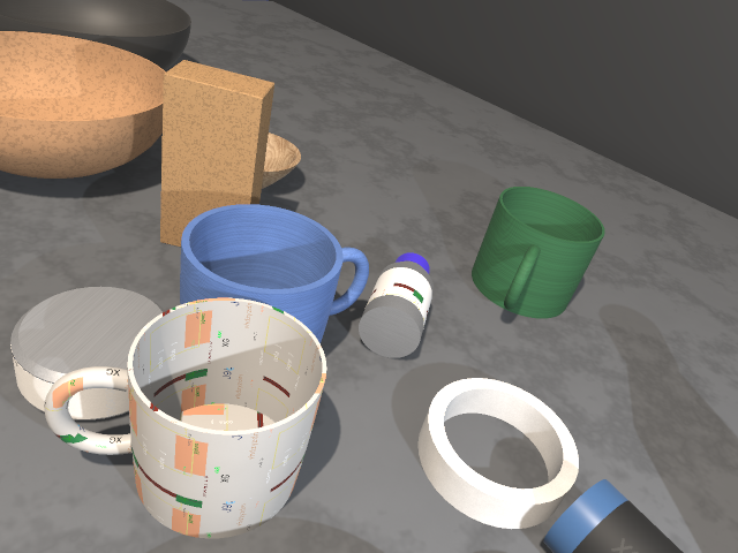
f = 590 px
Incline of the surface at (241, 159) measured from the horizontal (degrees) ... 90
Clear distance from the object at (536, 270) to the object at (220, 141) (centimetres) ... 19.9
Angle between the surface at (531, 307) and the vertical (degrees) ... 1
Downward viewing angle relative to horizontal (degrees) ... 34
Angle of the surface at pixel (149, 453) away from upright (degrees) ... 1
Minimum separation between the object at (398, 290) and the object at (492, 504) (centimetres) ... 4.1
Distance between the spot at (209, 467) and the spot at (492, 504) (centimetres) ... 15.9
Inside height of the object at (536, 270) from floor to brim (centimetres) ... 7.4
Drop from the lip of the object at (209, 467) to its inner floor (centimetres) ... 7.8
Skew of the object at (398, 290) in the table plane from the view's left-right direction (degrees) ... 76
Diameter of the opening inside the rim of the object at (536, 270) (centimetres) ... 8.9
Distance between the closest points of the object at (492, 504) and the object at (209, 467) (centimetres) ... 7.5
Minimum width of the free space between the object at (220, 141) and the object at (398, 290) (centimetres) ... 11.0
